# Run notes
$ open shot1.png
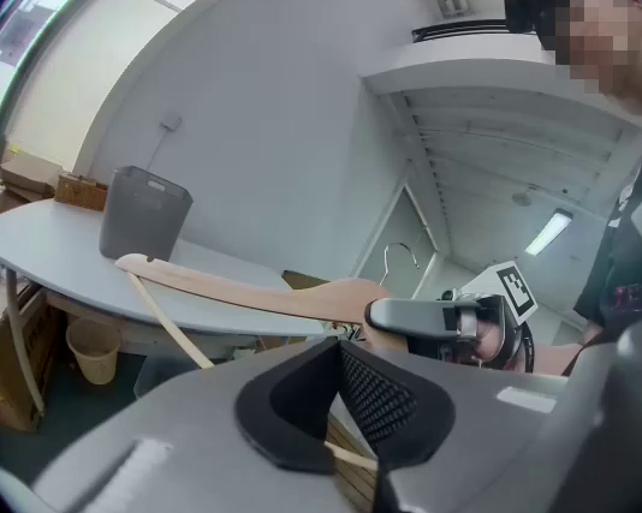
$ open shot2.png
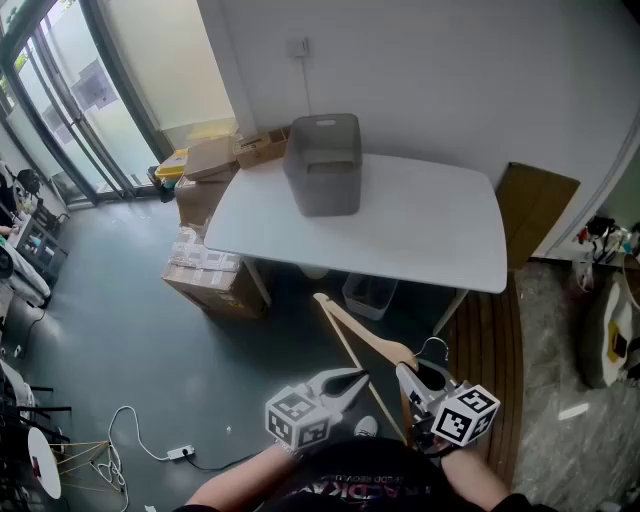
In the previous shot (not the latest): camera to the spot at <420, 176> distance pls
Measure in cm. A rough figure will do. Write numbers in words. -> Two hundred fourteen centimetres.
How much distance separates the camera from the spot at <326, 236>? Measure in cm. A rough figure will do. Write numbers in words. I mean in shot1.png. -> One hundred sixty-four centimetres.
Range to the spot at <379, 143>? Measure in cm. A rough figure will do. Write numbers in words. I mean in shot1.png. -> One hundred fifty-seven centimetres.
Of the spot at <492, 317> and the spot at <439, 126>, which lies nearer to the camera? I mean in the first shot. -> The spot at <492, 317>.
